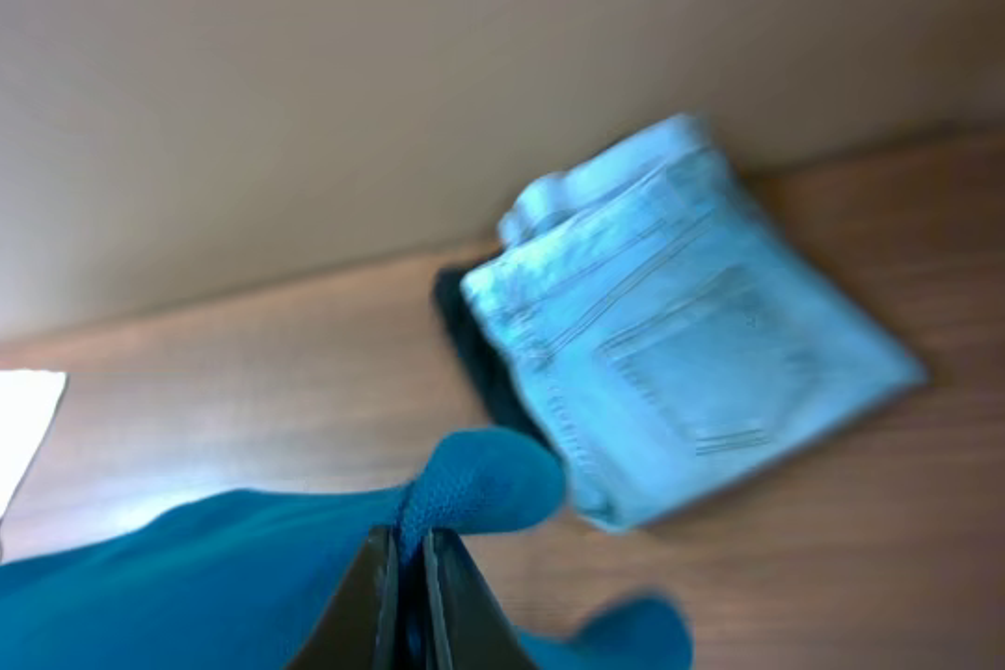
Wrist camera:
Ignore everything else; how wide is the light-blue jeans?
~0.237 m
